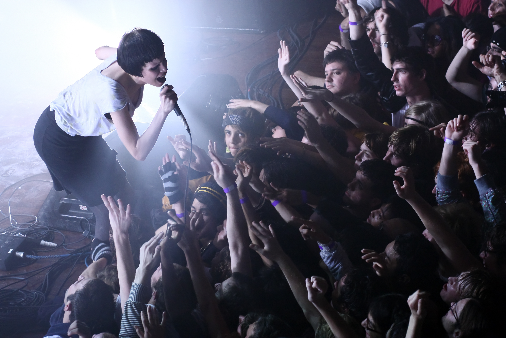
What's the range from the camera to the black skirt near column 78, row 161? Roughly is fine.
2.10 m

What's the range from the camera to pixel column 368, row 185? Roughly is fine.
2.09 m

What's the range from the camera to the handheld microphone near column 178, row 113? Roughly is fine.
1.86 m

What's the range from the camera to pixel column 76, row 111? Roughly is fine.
1.91 m

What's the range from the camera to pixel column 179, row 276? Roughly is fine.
1.79 m

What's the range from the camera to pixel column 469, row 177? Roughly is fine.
2.00 m

